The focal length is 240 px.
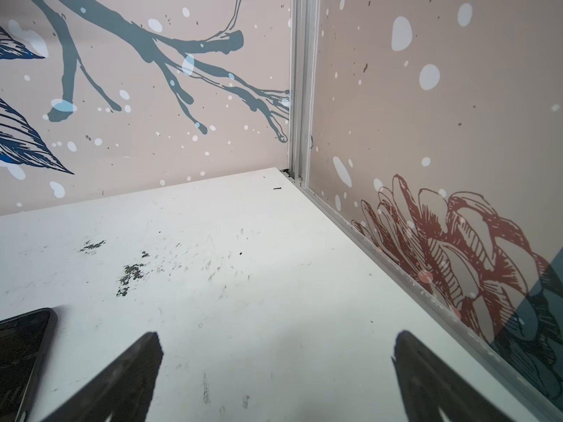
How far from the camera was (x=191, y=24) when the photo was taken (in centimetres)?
37.7

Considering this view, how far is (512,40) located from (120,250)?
17.53 inches

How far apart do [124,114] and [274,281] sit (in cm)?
36.6

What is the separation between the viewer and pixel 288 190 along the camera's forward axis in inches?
17.84

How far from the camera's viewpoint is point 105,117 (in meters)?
0.387

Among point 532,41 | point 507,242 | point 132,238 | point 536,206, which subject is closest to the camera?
point 532,41

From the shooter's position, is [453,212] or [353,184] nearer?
[453,212]

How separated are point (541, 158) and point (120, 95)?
1.720 ft

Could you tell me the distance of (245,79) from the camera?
445mm

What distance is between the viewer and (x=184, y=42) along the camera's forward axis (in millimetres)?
384

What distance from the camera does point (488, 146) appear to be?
0.710ft

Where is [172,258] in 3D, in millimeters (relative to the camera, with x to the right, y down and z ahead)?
(-140, 56, 301)

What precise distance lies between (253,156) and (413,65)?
334 millimetres

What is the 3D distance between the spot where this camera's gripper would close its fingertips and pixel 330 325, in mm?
156

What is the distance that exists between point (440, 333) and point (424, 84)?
236 mm

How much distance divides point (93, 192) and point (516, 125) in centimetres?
58.0

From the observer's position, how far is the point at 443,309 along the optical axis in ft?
0.986

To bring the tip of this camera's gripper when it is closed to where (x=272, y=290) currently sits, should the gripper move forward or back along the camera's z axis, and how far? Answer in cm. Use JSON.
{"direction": "forward", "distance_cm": 16.9}

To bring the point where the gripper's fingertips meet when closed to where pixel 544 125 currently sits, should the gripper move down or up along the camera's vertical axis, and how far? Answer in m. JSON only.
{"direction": "up", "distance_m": 0.110}

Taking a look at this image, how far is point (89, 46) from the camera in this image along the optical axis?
1.123 feet

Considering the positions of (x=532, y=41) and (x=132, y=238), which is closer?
(x=532, y=41)

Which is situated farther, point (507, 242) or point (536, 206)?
point (507, 242)

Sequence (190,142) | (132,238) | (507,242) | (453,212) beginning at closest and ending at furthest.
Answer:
(507,242) → (453,212) → (132,238) → (190,142)

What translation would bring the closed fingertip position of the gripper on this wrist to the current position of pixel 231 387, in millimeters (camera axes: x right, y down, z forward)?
(-37, 81, 94)

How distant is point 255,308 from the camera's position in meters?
0.246

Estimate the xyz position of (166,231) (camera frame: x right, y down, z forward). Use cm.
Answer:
(-16.9, 2.9, 34.5)

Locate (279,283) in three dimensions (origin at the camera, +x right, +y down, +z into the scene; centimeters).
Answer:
(-0.3, 7.8, 27.2)
